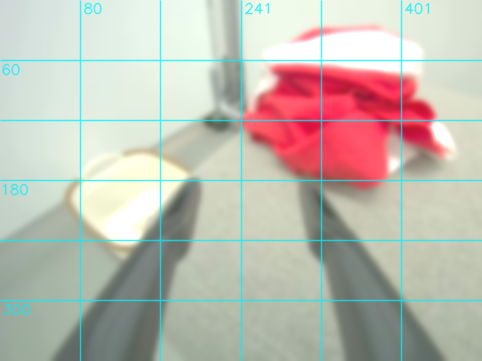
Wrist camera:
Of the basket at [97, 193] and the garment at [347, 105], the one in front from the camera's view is the garment.
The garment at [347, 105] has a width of 18 cm.
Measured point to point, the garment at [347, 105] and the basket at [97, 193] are 63 cm apart.
